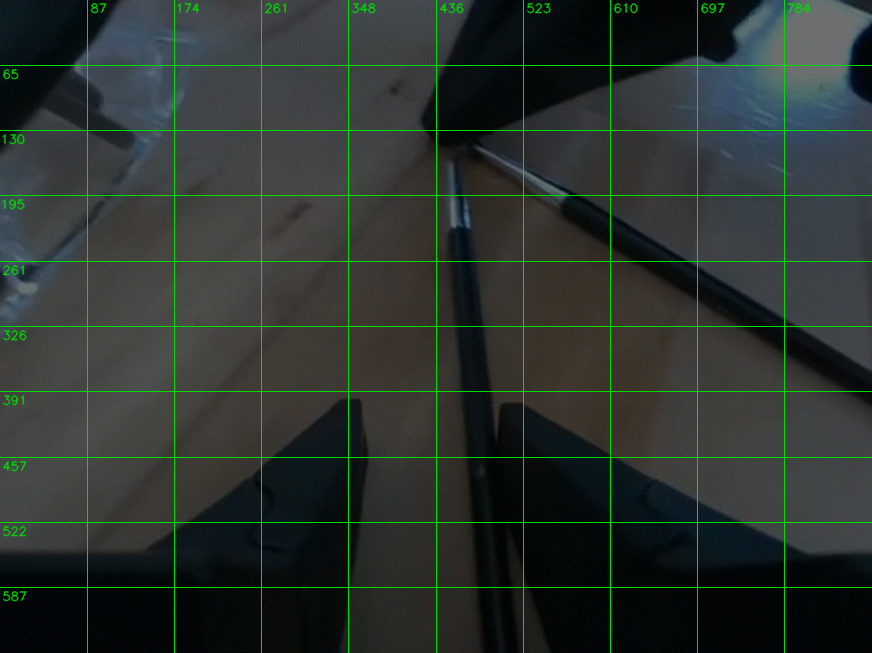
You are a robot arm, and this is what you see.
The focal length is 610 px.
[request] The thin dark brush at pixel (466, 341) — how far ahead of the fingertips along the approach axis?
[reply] 2.5 cm
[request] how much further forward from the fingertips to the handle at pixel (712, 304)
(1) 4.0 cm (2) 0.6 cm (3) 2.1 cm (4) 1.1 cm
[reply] (1) 4.0 cm
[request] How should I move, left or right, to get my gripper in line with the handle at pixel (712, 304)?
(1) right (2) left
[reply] (1) right
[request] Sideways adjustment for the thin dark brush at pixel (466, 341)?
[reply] right 0.9 cm
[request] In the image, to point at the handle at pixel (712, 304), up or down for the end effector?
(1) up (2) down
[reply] (1) up
